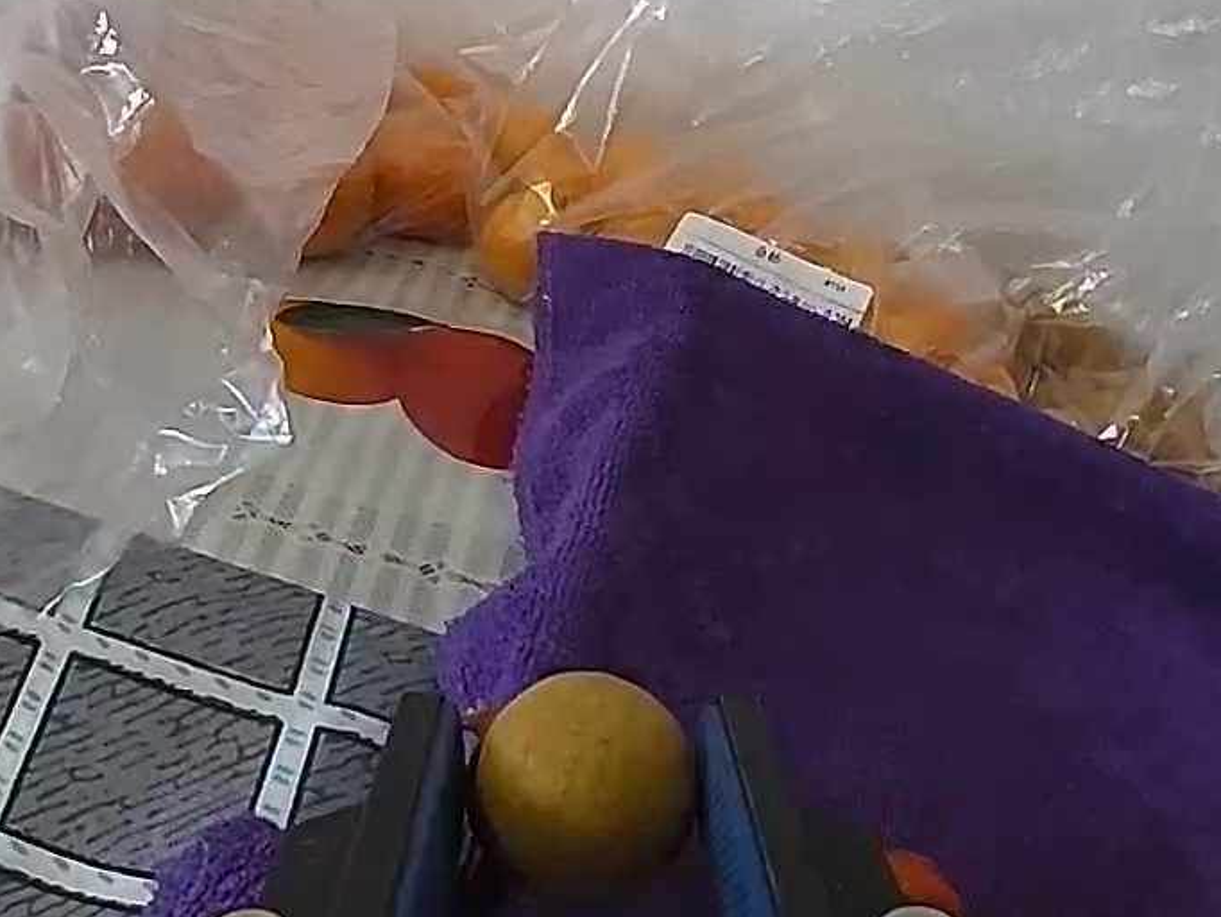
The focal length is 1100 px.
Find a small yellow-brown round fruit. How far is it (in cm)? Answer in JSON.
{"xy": [588, 781], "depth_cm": 10.6}
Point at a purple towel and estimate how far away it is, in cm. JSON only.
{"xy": [1044, 620], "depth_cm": 24.9}
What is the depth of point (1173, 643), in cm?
25.7
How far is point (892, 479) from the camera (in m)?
0.254
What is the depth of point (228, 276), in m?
0.191
